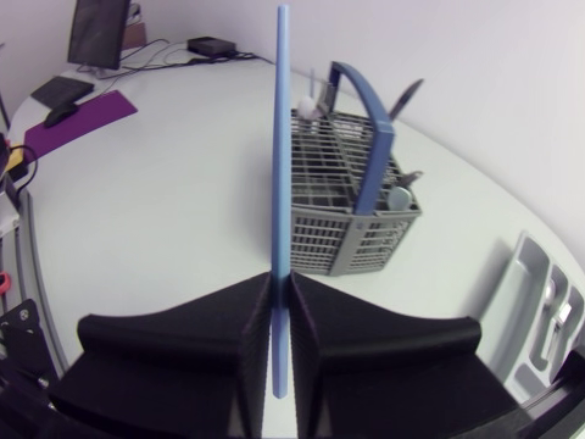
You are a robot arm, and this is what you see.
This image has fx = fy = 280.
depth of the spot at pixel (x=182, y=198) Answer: 41.5 centimetres
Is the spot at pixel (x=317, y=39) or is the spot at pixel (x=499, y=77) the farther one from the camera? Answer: the spot at pixel (x=317, y=39)
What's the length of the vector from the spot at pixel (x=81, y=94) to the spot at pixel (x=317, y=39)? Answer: 81.9 centimetres
